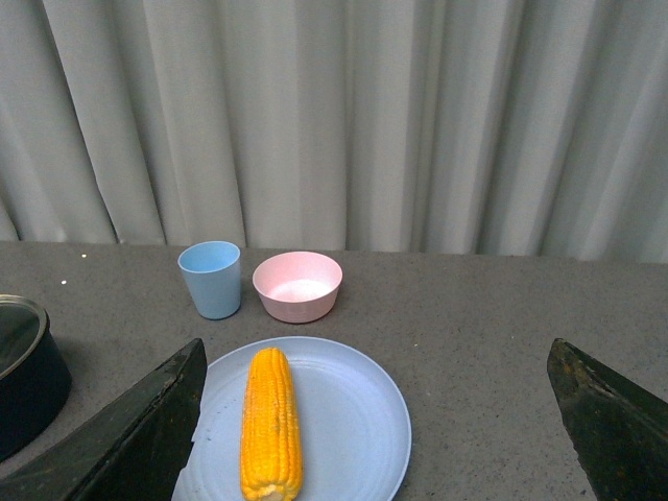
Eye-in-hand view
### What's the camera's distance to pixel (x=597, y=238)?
0.659 metres

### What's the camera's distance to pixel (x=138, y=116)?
0.629 metres

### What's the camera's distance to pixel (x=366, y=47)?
0.565 metres

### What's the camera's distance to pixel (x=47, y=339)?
0.410 metres

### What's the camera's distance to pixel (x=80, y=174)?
0.674 metres

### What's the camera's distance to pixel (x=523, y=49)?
0.569 metres

